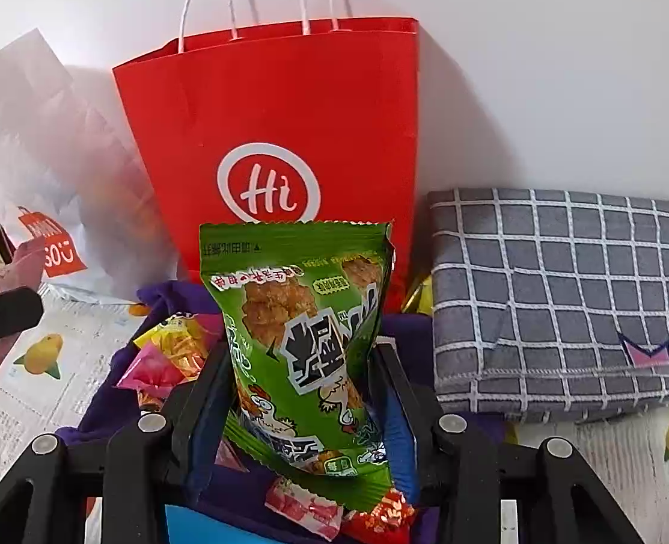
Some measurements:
I want to know how far the surface at (463, 175) is from the camera. Report lengths in millimeters. 365 mm.
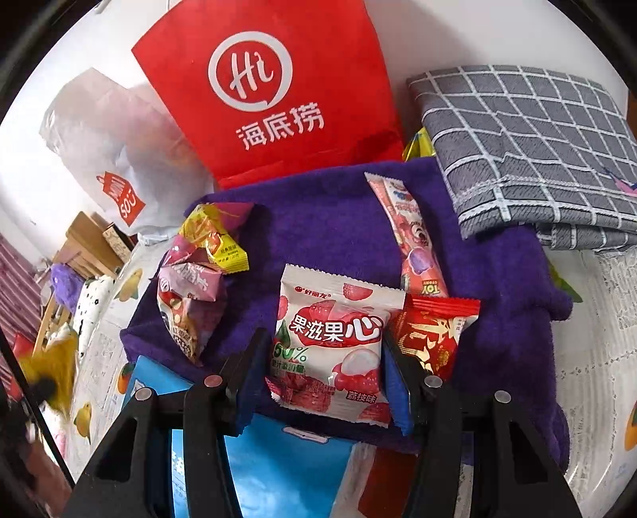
I want to know how far the surface at (323, 269) is from the camera. Report lengths in millimeters. 192 mm.
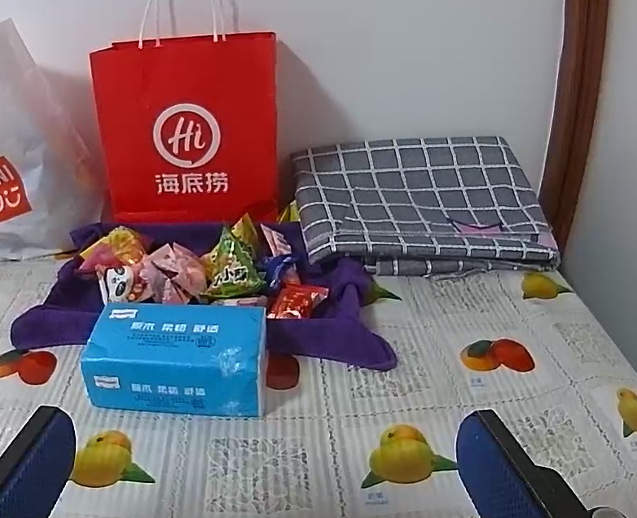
I want to know how far the surface at (415, 71) is from the camera. Report lengths in millimeters. 693 mm.
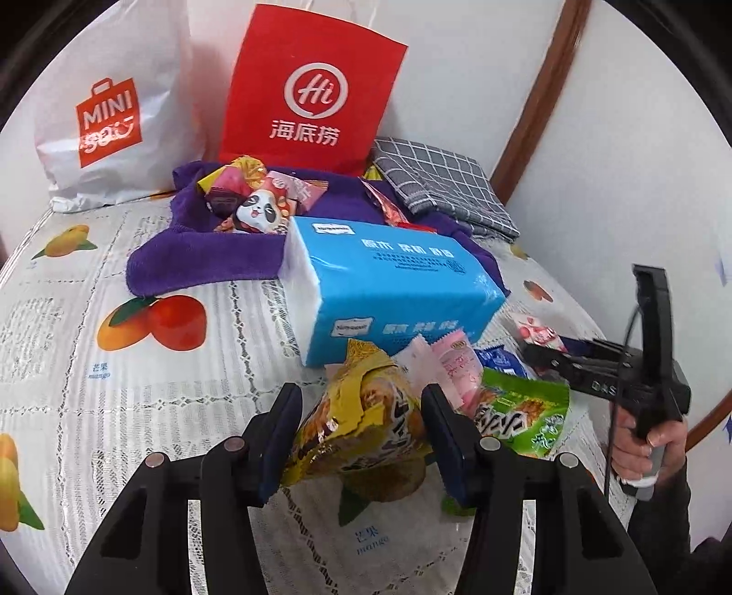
I want to know how far the surface at (161, 316) is from the camera. Report lengths in millimeters. 152 mm.
